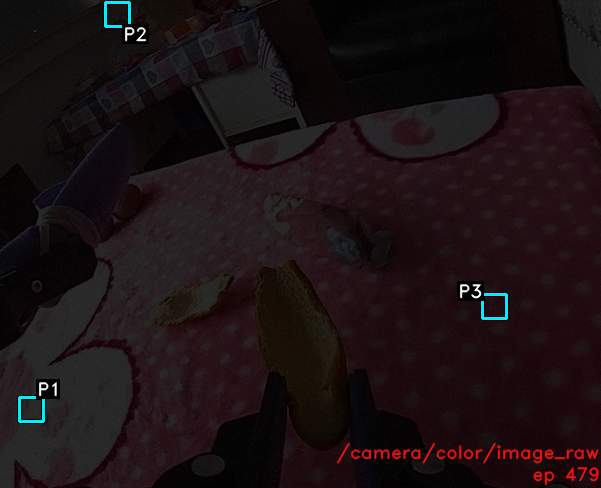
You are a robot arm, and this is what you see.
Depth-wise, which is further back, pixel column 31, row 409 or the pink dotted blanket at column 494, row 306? Pixel column 31, row 409
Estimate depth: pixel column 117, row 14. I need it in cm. 164.6 cm
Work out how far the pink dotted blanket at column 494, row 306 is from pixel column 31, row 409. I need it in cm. 31.0 cm
